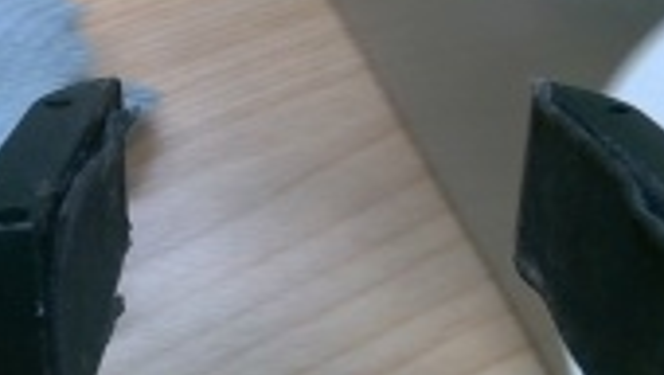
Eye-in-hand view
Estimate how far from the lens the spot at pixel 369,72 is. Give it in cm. 18.2 centimeters or so.
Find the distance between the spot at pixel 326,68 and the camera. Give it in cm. About 18.0 centimeters.
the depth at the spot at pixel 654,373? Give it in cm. About 8.1 centimeters.
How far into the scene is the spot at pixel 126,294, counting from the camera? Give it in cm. Around 14.9 centimeters.
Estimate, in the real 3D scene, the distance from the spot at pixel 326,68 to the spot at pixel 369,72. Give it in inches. approx 0.4 inches
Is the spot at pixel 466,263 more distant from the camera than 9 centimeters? yes
